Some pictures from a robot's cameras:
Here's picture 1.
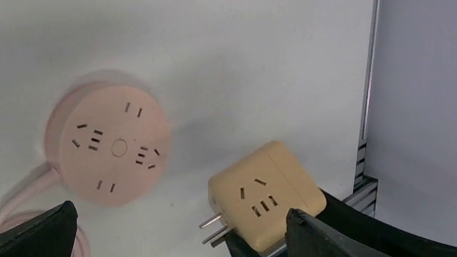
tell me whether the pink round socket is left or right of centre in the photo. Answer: left
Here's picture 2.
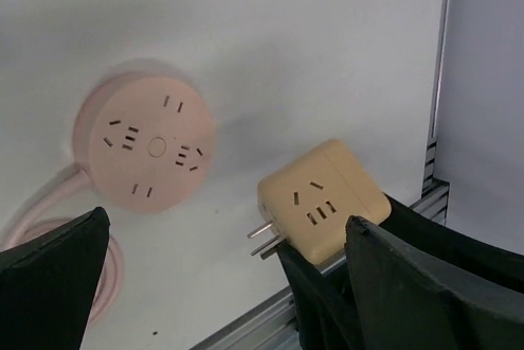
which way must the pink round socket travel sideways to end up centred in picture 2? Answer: right
